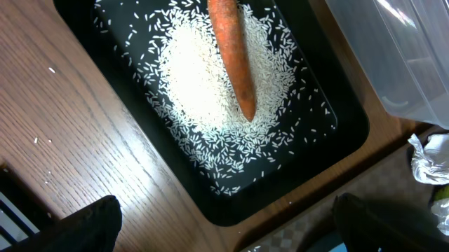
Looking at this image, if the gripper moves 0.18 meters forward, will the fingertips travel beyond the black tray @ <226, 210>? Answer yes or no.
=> Yes
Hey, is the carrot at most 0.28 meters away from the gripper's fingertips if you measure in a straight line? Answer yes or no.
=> Yes
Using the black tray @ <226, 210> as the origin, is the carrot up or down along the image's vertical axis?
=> Up
